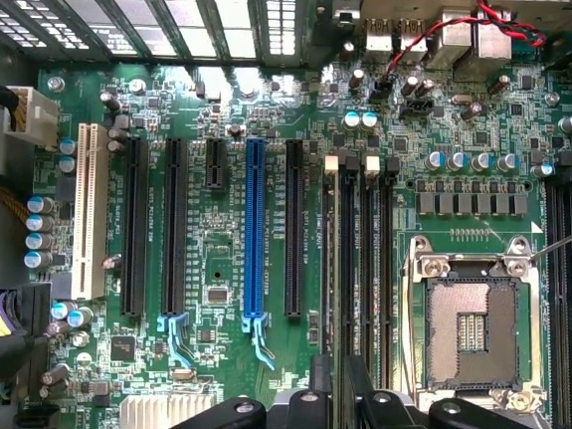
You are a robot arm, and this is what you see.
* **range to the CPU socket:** 210 millimetres
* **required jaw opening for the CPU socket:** 49 millimetres
